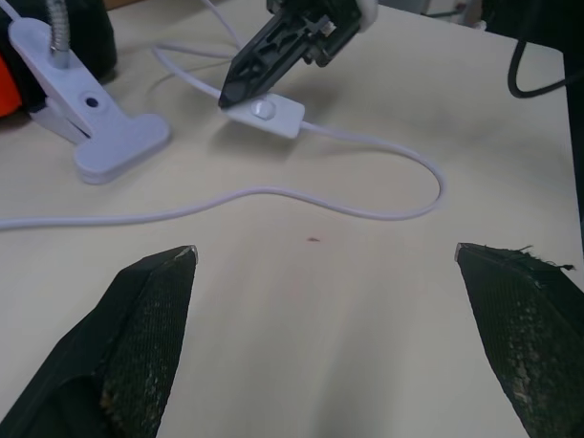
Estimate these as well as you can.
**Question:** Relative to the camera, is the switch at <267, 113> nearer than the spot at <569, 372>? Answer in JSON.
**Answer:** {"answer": false}

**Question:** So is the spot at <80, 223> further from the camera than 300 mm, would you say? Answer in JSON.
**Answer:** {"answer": false}

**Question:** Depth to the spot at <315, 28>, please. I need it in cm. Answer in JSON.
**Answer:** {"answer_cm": 23.6}

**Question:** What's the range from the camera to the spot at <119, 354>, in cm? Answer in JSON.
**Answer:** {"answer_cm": 6.1}

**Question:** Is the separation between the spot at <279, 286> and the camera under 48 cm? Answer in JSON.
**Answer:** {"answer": true}

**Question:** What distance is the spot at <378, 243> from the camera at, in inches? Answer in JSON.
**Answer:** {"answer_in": 9.1}

